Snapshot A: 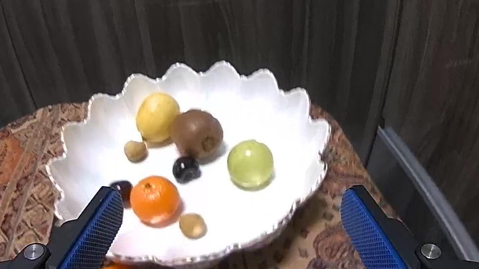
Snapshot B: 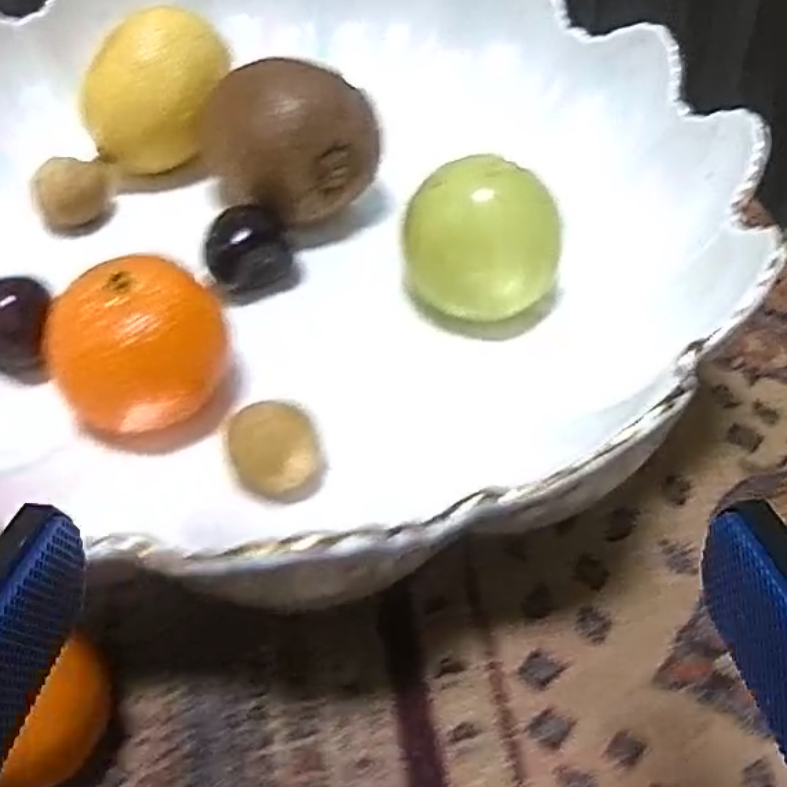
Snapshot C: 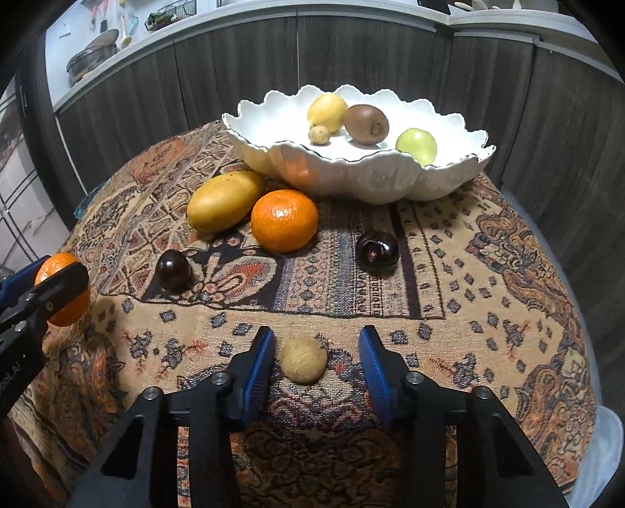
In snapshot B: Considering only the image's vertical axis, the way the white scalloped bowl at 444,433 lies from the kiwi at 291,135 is down.
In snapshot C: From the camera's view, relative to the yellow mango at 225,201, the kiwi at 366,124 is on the right.
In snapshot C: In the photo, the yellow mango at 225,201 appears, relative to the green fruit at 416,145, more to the left.
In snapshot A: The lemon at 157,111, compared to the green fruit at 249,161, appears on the left side in the image.
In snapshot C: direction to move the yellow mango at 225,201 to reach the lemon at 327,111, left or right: right
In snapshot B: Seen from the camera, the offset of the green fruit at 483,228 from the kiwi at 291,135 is 5.5 centimeters to the right, 2.9 centimeters down and 2.3 centimeters back.
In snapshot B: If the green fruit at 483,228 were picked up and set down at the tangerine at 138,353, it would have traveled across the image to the left.
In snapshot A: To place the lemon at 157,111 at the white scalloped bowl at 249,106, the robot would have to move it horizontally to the right in the image.
